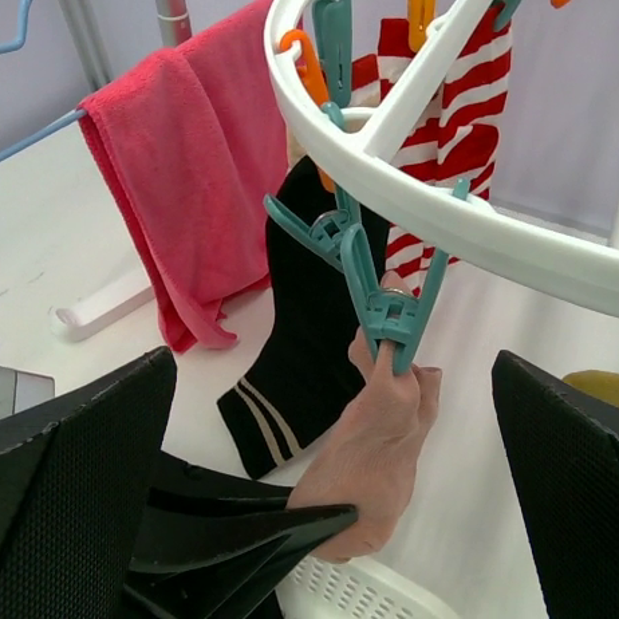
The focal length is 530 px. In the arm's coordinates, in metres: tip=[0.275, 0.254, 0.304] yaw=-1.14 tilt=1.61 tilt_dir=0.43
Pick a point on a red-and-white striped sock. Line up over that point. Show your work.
Red-and-white striped sock: pixel (446, 110)
Where the gripper would land: (340, 583)
Error right in the picture ≈ 0.075 m
Error up in the picture ≈ 0.261 m
Picture right, in the arm's axes = (cos(yaw), sin(yaw)) = (cos(-1.14), sin(-1.14)) = (0.418, -0.909)
Picture up, in the arm's axes = (-sin(yaw), cos(yaw)) = (0.909, 0.418)
Move = error right × picture right + error up × picture up = 0.075 × (0.418, -0.909) + 0.261 × (0.909, 0.418) = (0.269, 0.041) m
Goal = tip + move = (0.275, 0.254) + (0.269, 0.041) = (0.544, 0.295) m
Distance to move = √(0.269² + 0.041²) = 0.272 m
Already lined up (within 0.02 m)? 0.272 ≥ 0.02, so no
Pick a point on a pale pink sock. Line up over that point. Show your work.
Pale pink sock: pixel (374, 458)
Where the gripper would land: (340, 583)
Error right in the picture ≈ 0.016 m
Error up in the picture ≈ 0.010 m
Picture right, in the arm's axes = (cos(yaw), sin(yaw)) = (cos(-1.14), sin(-1.14)) = (0.418, -0.909)
Picture up, in the arm's axes = (-sin(yaw), cos(yaw)) = (0.909, 0.418)
Move = error right × picture right + error up × picture up = 0.016 × (0.418, -0.909) + 0.010 × (0.909, 0.418) = (0.016, -0.010) m
Goal = tip + move = (0.275, 0.254) + (0.016, -0.010) = (0.291, 0.244) m
Distance to move = √(0.016² + (-0.010)²) = 0.019 m
Already lined up (within 0.02 m)? 0.019 < 0.02, so yes
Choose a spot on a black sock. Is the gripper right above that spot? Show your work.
Black sock: pixel (299, 338)
Where the gripper would land: (340, 583)
Error right in the picture ≈ -0.026 m
Error up in the picture ≈ 0.121 m
Picture right, in the arm's axes = (cos(yaw), sin(yaw)) = (cos(-1.14), sin(-1.14)) = (0.418, -0.909)
Picture up, in the arm's axes = (-sin(yaw), cos(yaw)) = (0.909, 0.418)
Move = error right × picture right + error up × picture up = -0.026 × (0.418, -0.909) + 0.121 × (0.909, 0.418) = (0.099, 0.074) m
Goal = tip + move = (0.275, 0.254) + (0.099, 0.074) = (0.374, 0.328) m
Distance to move = √(0.099² + 0.074²) = 0.124 m
Lined up (within 0.02 m)? 0.124 ≥ 0.02, so no
